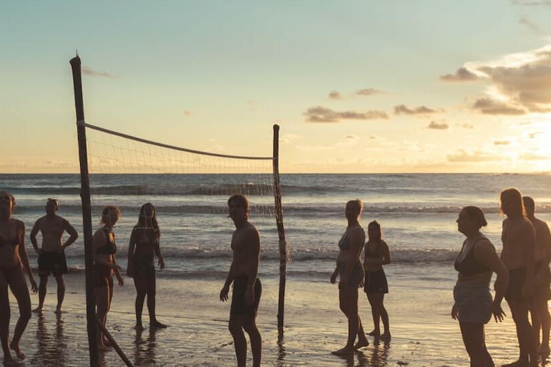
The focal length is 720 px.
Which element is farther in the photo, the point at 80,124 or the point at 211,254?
the point at 211,254

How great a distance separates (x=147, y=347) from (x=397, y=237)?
62.3 ft

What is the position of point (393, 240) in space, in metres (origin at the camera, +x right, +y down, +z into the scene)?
(4.15, 2.04, 25.57)

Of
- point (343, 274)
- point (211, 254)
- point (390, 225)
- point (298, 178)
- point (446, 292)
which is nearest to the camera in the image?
point (343, 274)

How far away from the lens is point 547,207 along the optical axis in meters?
45.2

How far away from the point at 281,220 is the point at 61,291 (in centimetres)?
369

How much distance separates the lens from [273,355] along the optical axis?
27.2ft

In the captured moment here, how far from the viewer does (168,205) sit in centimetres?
3960

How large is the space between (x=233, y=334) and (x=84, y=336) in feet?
10.3

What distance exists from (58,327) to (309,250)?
40.6 ft

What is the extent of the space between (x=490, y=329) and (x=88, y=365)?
227 inches

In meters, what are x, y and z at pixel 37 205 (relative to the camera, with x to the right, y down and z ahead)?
(-15.51, 1.41, 45.70)

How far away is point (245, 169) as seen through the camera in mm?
12353

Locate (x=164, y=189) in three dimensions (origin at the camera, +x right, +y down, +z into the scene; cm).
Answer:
(-854, 48, 5430)

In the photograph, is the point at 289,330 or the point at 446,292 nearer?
the point at 289,330

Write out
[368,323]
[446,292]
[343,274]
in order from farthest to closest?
1. [446,292]
2. [368,323]
3. [343,274]

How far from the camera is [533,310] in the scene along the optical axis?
27.7 feet

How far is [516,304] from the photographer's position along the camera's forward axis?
24.7 ft

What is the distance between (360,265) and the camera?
8.65 m

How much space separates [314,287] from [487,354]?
8349 millimetres

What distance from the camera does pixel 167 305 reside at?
12397 millimetres

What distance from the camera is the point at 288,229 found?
29672 mm

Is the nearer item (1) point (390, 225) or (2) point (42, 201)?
(1) point (390, 225)
